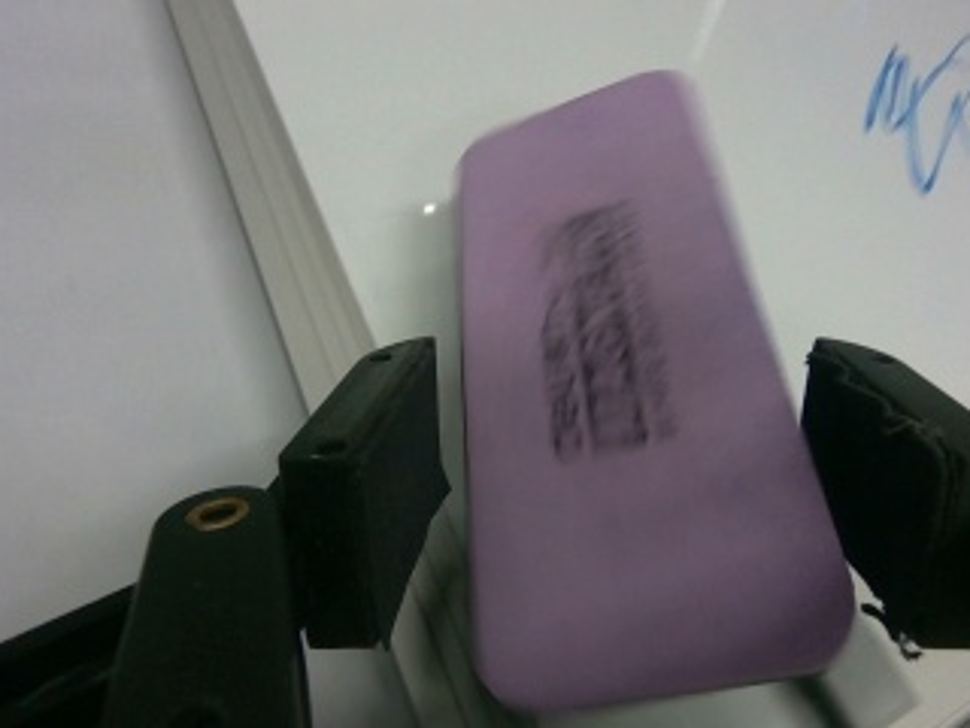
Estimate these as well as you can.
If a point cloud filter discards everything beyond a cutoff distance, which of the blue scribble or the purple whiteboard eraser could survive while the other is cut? the purple whiteboard eraser
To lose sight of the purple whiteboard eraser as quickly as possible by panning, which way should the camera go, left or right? left
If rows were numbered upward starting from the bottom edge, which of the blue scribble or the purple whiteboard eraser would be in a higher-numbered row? the blue scribble
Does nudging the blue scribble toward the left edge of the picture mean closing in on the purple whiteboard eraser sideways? yes
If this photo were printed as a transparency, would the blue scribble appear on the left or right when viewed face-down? left
